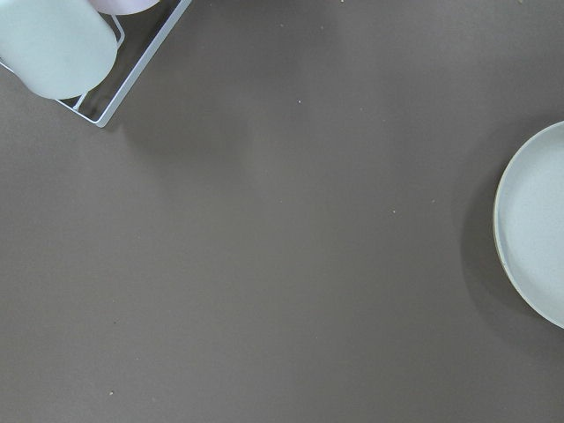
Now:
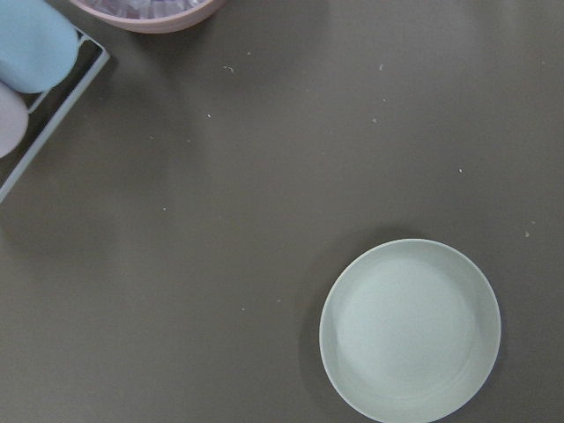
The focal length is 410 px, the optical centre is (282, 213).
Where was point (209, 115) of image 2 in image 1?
[343, 1]
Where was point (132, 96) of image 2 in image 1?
out of view
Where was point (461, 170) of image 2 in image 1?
out of view
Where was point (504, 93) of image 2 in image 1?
out of view
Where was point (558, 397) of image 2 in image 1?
out of view
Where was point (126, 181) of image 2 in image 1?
[255, 71]
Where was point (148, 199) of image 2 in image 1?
[280, 90]
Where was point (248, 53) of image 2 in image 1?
out of view
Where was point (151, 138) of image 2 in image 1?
[281, 26]
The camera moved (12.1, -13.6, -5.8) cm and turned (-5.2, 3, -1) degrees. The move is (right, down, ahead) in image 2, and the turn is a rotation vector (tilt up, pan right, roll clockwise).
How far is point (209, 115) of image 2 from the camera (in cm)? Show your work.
In image 1: (343, 1)
Lens distortion: small
With the camera's turn undone = (343, 1) rotated by (5.2, -3, 1) degrees = (328, -46)
Shift in y = -46 − 115 = -161 px
Pixels from centre = -46 − 213 = -259 px
Depth = (focal length × move down − pixels from centre × move ahead) ÷ shift = (410 × (-13.6) − (-259) × (-5.8)) ÷ (-161) = (-5576 − 1502.2) ÷ (-161) = -7078.2 ÷ (-161) = 44.0 cm
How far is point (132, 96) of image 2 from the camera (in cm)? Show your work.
In image 1: out of view, so can't triangulate
Depth by eye ≈ 43.4 cm
